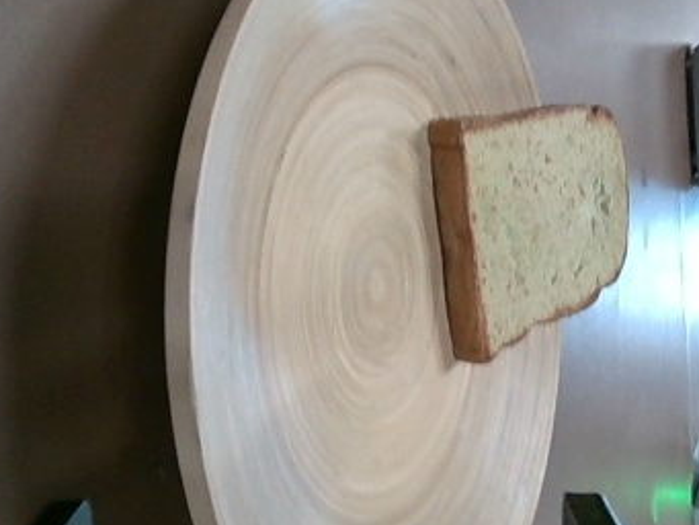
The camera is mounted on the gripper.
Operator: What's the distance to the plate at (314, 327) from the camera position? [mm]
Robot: ~290 mm
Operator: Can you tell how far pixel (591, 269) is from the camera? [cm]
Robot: ~43.2 cm
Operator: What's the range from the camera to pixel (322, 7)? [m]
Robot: ~0.264 m
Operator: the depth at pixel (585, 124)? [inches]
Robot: ~16.4 in
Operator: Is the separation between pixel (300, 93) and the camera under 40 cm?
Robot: Yes
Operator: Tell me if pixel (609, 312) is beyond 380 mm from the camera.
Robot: Yes
